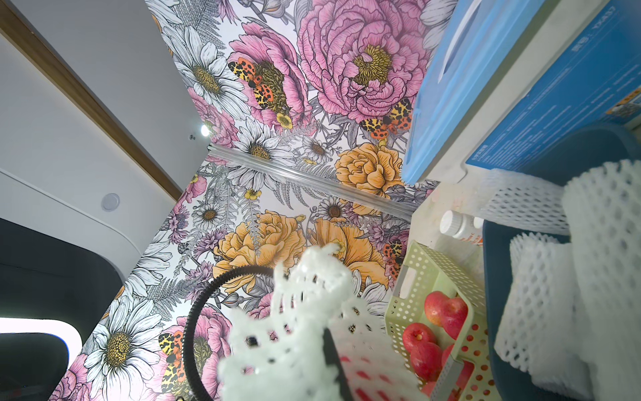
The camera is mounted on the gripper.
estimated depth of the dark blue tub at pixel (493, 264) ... 28.3 cm
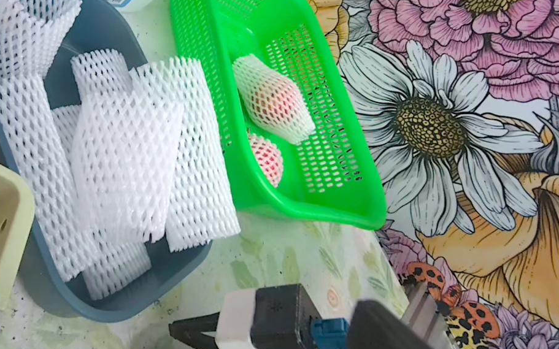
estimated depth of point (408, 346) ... 9.4 cm
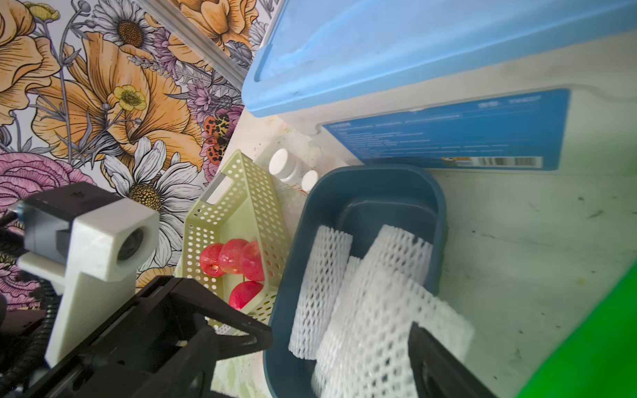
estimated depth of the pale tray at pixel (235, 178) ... 48.3 cm
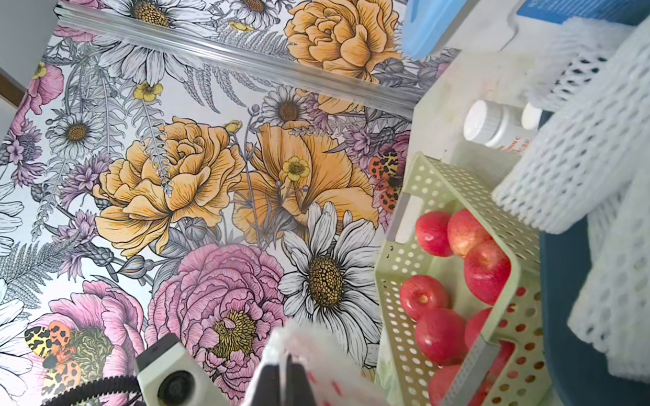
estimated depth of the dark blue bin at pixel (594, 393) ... 24.1 cm
